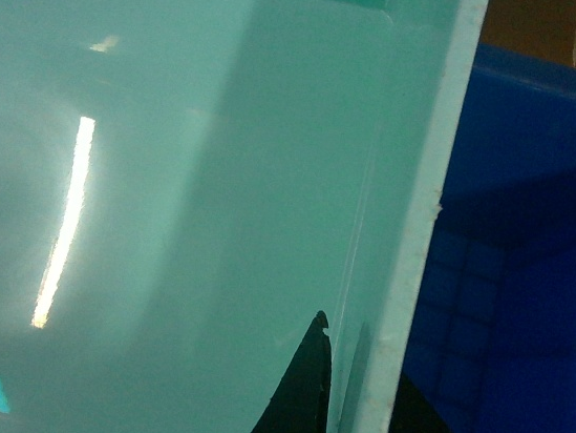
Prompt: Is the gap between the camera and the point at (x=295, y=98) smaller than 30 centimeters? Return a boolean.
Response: True

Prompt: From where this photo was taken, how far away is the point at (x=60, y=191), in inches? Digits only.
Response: 6.5

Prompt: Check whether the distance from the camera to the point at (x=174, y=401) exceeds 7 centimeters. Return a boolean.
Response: True

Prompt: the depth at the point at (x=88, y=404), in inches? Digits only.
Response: 5.9

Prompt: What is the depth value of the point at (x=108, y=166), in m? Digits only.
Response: 0.163

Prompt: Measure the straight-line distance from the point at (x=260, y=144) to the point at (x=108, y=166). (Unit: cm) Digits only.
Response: 5.9

